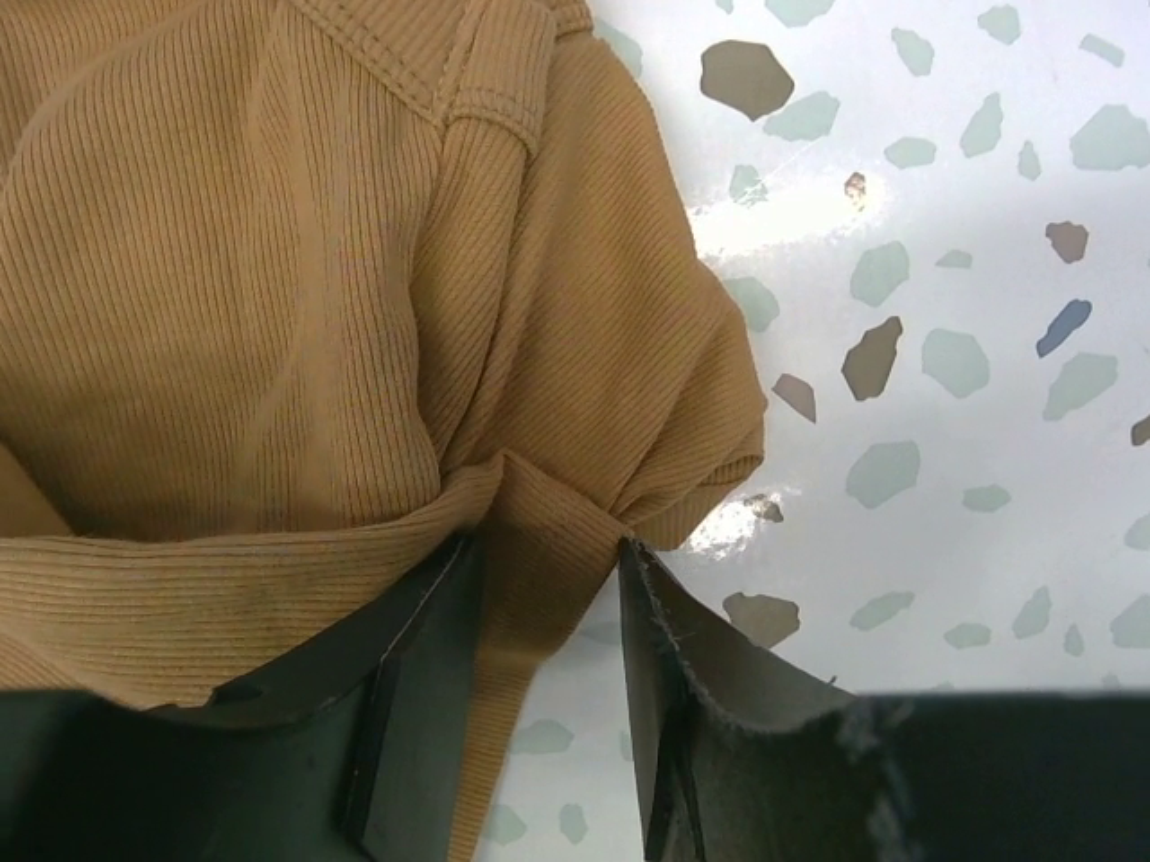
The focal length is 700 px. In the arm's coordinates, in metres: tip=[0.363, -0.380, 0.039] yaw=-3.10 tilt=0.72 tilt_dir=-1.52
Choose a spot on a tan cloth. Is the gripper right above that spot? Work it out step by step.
Tan cloth: pixel (356, 291)
Going straight down, the gripper lands at: (547, 552)
Offset right in the picture ≈ -0.029 m
Offset up in the picture ≈ 0.051 m
Picture right, in the arm's axes = (cos(yaw), sin(yaw)) = (cos(-3.10), sin(-3.10)) = (-0.999, -0.042)
Picture up, in the arm's axes = (-sin(yaw), cos(yaw)) = (0.042, -0.999)
Move = offset right · picture right + offset up · picture up = -0.029 · (-0.999, -0.042) + 0.051 · (0.042, -0.999) = (0.031, -0.050) m
New position = tip + move = (0.363, -0.380) + (0.031, -0.050) = (0.394, -0.430) m
Length of the move = √(0.031² + (-0.050)²) = 0.059 m
Lined up (within 0.02 m)? 0.059 ≥ 0.02, so no
